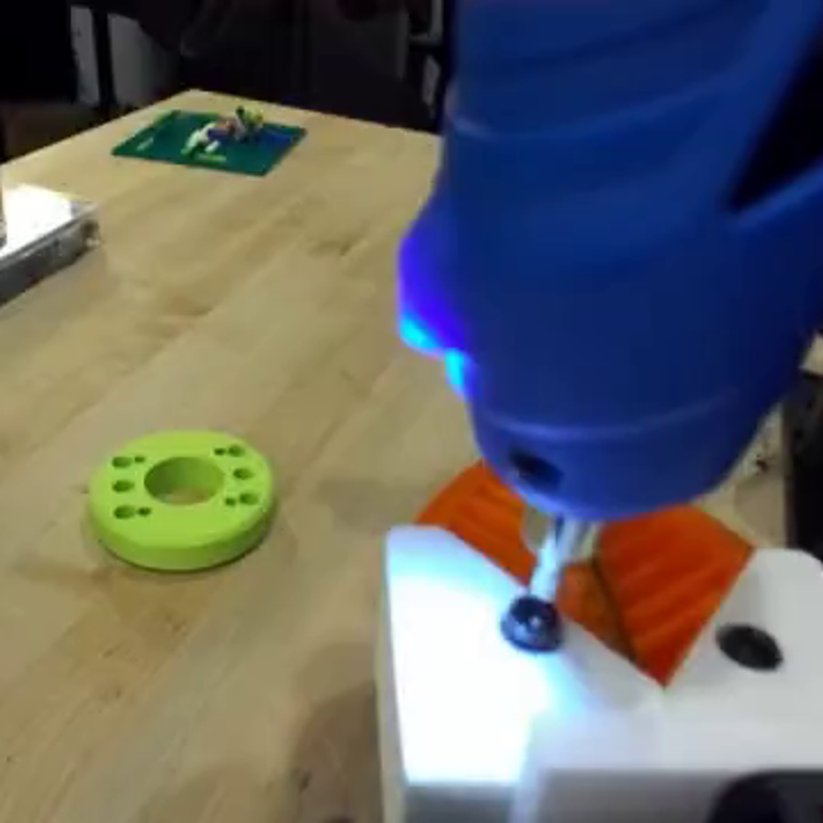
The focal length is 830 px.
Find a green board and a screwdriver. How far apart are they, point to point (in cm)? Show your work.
Green board: at (213, 140), depth ≈ 89.8 cm
Screwdriver: at (654, 229), depth ≈ 7.4 cm
Offset across the image ≈ 33.2 cm
Depth offset = 89.8 − 7.4 = 82.4 cm
Total distance = √(offset across the image² + depth offset²) = √(33.2² + 82.4²) = 88.8 cm
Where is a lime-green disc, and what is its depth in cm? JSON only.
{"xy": [184, 497], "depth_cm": 41.8}
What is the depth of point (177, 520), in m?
0.381
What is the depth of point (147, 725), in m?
0.317
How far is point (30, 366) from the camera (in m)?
0.516
